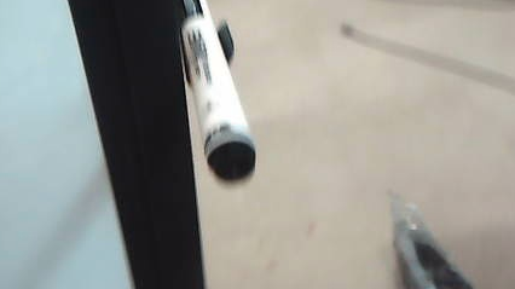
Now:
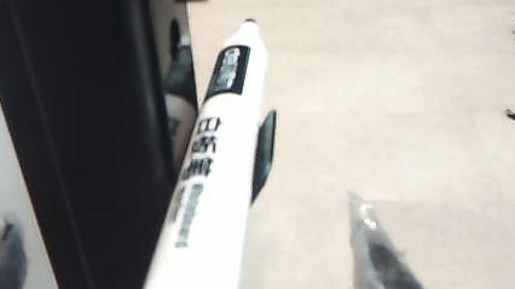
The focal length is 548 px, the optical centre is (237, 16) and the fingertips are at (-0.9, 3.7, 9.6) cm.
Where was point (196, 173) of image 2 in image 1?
[200, 58]
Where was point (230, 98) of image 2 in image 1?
[199, 19]
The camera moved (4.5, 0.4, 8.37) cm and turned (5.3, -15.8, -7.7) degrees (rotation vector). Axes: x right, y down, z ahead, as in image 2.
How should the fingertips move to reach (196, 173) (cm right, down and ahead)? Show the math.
In image 1: (200, 58)
Lens distortion: small
Corrected for the turn = (200, 58) rotated by (-5.3, 15.8, 7.7) degrees = (344, 116)
Disparity in x = 344 - 196 = 148 px
Pixels from centre = 344 - 237 = 107 px
Depth = (focal length · move right - pixels from centre · move ahead) / disparity = (548 · 4.5 - 107 · 8.37) / 148 = (2466 - 895.59) / 148 = 1570.41 / 148 = 10.6 cm
Right of the camera = (x - centre x) · depth / focal length = (196 - 237) · 10.6 / 548 = -0.8 cm
Down from the camera = (y - centre y) · depth / focal length = (173 - 16) · 10.6 / 548 = 3.0 cm
From the fingertips = (right, down, depth) - fingertips = (-0.8, 3.0, 10.6) - (-0.9, 3.7, 9.6) = (0.1, -0.7, 1.0) cm
Between the fingers? maybe
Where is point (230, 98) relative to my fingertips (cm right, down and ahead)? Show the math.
In image 1: (199, 19)
Lens distortion: small
Corrected for the turn = (199, 19) rotated by (-5.3, 15.8, 7.7) degrees = (348, 76)
Disparity in x = 348 - 230 = 118 px
Pixels from centre = 348 - 237 = 111 px
Depth = (focal length · move right - pixels from centre · move ahead) / disparity = (548 · 4.5 - 111 · 8.37) / 118 = (2466 - 929.07) / 118 = 1536.93 / 118 = 13.0 cm
Right of the camera = (x - centre x) · depth / focal length = (230 - 237) · 13.0 / 548 = -0.2 cm
Down from the camera = (y - centre y) · depth / focal length = (98 - 16) · 13.0 / 548 = 1.9 cm
From the fingertips = (right, down, depth) - fingertips = (-0.2, 1.9, 13.0) - (-0.9, 3.7, 9.6) = (0.7, -1.8, 3.4) cm
Between the fingers? no
